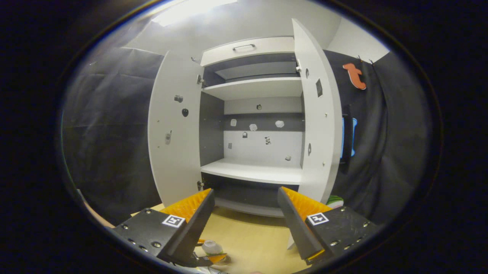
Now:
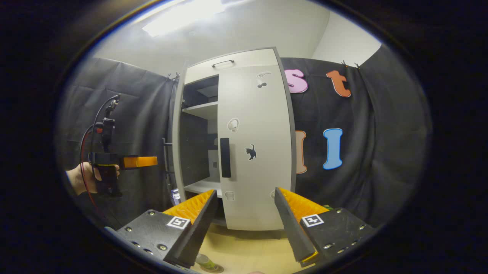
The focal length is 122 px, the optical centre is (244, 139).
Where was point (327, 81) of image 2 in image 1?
[344, 72]
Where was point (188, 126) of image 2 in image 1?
[206, 106]
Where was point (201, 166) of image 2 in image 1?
[217, 146]
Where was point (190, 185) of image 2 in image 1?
[205, 165]
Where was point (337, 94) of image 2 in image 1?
[353, 86]
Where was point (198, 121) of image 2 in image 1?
[216, 101]
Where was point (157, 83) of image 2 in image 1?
hidden
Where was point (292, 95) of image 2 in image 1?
hidden
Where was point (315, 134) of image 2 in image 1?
hidden
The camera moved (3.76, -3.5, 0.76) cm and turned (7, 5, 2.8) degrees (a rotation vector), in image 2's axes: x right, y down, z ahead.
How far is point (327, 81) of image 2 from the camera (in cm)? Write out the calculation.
Same point in image 1: (344, 72)
Lens distortion: too large to triangulate
Depth ≈ 64.8 cm
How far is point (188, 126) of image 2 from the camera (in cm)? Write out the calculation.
Same point in image 1: (206, 106)
Lens distortion: too large to triangulate
Depth ≈ 60.6 cm
